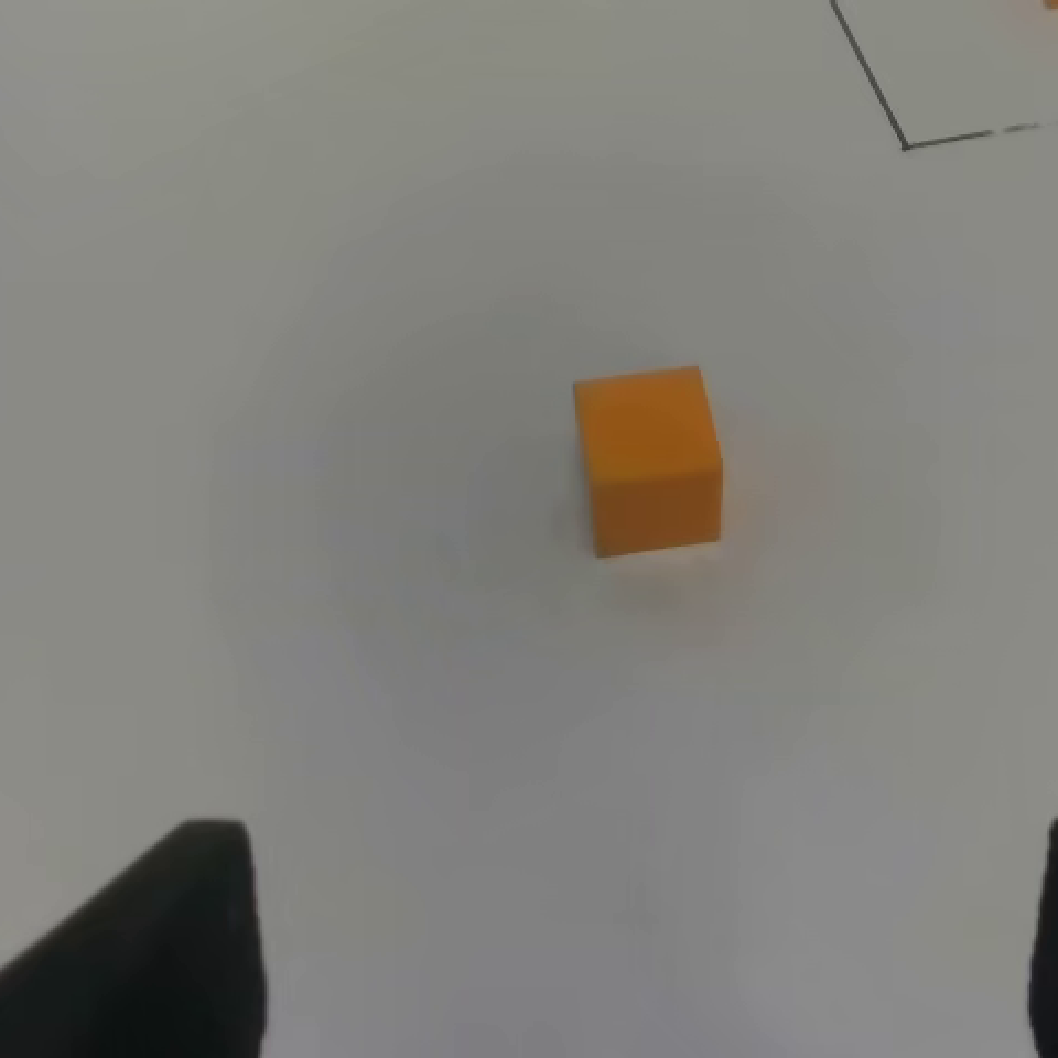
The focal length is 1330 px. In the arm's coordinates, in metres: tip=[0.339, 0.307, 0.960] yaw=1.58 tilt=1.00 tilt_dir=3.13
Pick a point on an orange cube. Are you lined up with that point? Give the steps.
Orange cube: at (649, 457)
Spot straight below the gripper: below the picture
Offset right in the picture ≈ 0.011 m
Offset up in the picture ≈ 0.185 m
Picture right, in the arm's axes = (cos(yaw), sin(yaw)) = (cos(1.58), sin(1.58)) = (-0.009, 1.000)
Picture up, in the arm's axes = (-sin(yaw), cos(yaw)) = (-1.000, -0.009)
Move = offset right × picture right + offset up × picture up = 0.011 × (-0.009, 1.000) + 0.185 × (-1.000, -0.009) = (-0.185, 0.009) m
Target = tip + move = (0.339, 0.307) + (-0.185, 0.009) = (0.154, 0.316) m
Length of the move = √((-0.185)² + 0.009²) = 0.185 m
Lined up (within 0.02 m)? 0.185 ≥ 0.02, so no
